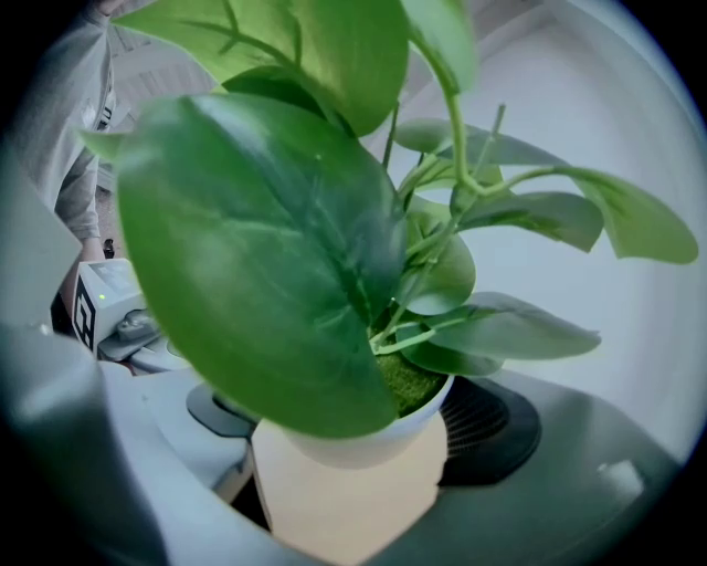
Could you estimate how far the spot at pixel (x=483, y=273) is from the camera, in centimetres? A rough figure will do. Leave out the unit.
62

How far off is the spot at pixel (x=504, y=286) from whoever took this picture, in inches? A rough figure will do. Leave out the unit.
21

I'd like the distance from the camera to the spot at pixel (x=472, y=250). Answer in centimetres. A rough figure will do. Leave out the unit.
68

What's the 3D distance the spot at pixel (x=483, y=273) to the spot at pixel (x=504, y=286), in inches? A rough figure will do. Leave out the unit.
4

